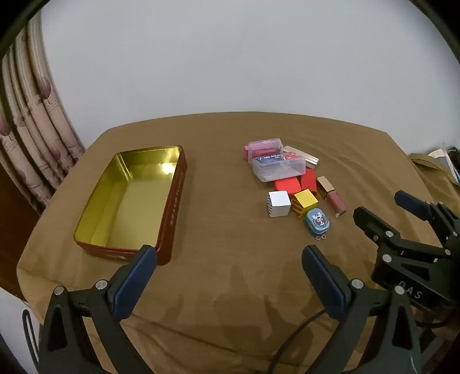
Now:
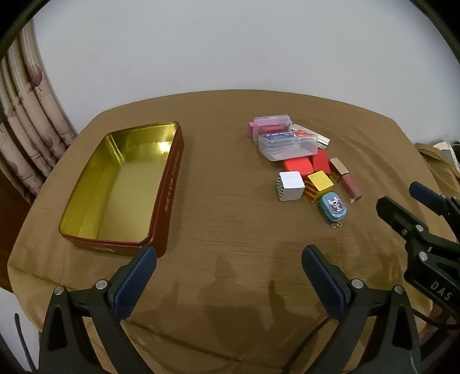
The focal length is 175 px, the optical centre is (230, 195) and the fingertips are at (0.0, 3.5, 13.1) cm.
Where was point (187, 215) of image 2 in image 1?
[190, 230]
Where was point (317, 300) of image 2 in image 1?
[304, 304]
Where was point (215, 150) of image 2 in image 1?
[215, 172]
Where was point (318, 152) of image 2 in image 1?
[306, 172]
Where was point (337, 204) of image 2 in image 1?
[321, 219]
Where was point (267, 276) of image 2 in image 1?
[258, 283]
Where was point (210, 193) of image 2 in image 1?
[209, 210]
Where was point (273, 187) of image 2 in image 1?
[265, 205]
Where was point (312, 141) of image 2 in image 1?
[301, 163]
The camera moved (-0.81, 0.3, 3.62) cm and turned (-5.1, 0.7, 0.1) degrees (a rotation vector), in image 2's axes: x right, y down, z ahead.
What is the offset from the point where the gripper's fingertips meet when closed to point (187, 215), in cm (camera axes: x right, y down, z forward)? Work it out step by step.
In image 1: (190, 230)
Lens distortion: small
With the camera's turn undone = (190, 230) rotated by (5.1, -0.7, -0.1) degrees = (188, 214)
Disparity in x = 188 - 187 = 1 px, too small to triangulate
Depth ≈ 23.2 cm
Right of the camera = (x - centre x) · depth / focal length = (187 - 230) · 23.2 / 175 = -5.7 cm
Down from the camera = (y - centre y) · depth / focal length = (215 - 195) · 23.2 / 175 = 2.7 cm
Offset = (right, down, depth) - fingertips = (-5.7, 2.7, 23.2) - (0.0, 3.5, 13.1) = (-5.7, -0.8, 10.1) cm
Is that point where the fingertips would close? no
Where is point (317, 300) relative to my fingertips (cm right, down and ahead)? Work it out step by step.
In image 1: (304, 304)
Lens distortion: too large to triangulate
Depth ≈ 15.5 cm
Right of the camera ≈ 10.0 cm
Down from the camera ≈ 12.1 cm
Offset = (right, down, depth) - fingertips = (10.0, 12.1, 15.5) - (0.0, 3.5, 13.1) = (10.0, 8.6, 2.4) cm
Is that point where the fingertips would close? no
